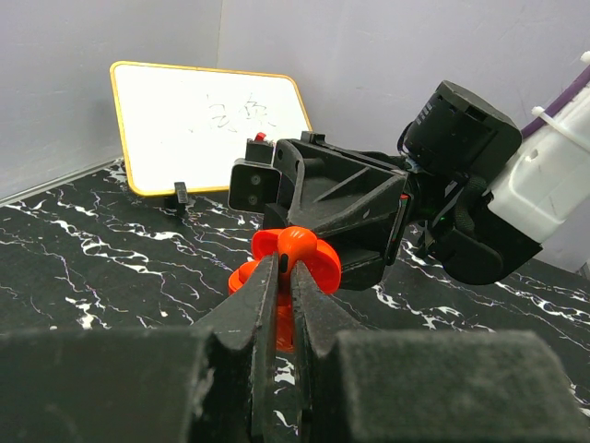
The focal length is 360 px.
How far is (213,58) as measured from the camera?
71.6 cm

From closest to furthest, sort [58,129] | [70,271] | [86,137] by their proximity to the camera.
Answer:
[70,271] → [58,129] → [86,137]

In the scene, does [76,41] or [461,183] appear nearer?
[461,183]

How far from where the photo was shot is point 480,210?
27.2 cm

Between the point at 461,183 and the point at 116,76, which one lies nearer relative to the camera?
the point at 461,183

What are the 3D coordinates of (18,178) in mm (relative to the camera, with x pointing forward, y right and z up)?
(465, -350, 59)

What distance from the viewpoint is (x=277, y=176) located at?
30.4 centimetres

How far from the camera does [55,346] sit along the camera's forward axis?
0.110 feet

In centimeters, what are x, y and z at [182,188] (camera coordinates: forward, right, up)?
(45.8, -13.4, 4.4)

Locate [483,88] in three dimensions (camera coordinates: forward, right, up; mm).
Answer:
(535, 292, 203)

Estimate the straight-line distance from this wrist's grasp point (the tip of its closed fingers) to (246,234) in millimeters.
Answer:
322

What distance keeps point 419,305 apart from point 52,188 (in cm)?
48.7

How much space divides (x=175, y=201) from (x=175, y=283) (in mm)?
159

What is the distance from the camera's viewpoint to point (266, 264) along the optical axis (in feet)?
0.45

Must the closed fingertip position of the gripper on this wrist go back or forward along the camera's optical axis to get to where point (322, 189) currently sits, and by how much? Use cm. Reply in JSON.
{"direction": "forward", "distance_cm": 7.0}

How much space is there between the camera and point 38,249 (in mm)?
378

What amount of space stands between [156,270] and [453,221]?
0.961ft

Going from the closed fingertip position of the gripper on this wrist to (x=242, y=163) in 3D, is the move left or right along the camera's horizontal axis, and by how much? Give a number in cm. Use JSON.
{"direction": "left", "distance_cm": 3.5}

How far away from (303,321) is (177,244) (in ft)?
1.21

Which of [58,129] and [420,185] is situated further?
[58,129]

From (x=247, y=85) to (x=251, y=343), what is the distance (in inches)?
22.81

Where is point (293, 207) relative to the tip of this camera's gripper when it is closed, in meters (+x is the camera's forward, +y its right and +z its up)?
(0.032, 0.005, 0.027)

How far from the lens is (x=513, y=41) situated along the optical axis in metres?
0.50

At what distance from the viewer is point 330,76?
63.2 centimetres

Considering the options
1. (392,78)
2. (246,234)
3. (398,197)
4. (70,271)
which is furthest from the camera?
(392,78)

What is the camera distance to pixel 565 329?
0.43m

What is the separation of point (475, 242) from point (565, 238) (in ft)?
1.41
